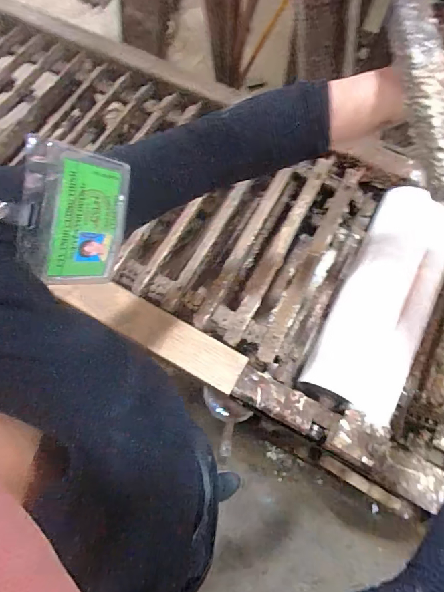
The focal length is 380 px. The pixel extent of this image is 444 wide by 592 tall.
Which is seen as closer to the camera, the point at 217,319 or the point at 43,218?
the point at 43,218

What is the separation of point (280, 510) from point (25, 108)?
1.513 metres

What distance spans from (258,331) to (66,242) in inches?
17.76

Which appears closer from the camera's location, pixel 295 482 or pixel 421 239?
pixel 421 239

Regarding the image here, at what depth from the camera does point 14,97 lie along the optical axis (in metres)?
1.064

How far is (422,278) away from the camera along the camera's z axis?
736 millimetres

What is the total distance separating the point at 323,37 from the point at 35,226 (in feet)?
3.880

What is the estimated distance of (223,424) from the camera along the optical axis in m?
1.181

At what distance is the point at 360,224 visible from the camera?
0.838m

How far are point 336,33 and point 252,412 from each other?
3.737ft

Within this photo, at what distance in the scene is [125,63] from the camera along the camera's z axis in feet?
3.109

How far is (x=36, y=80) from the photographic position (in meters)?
1.019

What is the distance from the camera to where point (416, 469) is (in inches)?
23.25

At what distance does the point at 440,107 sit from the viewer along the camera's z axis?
0.881 ft

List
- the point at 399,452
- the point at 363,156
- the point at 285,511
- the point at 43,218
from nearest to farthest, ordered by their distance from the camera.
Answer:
the point at 43,218 → the point at 399,452 → the point at 363,156 → the point at 285,511

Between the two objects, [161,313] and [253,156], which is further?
[161,313]

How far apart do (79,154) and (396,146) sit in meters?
0.768

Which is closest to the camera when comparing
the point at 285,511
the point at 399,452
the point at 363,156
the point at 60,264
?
the point at 60,264

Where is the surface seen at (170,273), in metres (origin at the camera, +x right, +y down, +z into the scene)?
(-0.100, -0.043, 0.741)

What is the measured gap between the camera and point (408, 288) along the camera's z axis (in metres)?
0.731

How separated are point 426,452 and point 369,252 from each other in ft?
1.184

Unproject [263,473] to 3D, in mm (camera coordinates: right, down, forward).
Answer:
(157, 667, 1440)

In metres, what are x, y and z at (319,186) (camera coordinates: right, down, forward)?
(0.202, -0.227, 0.795)
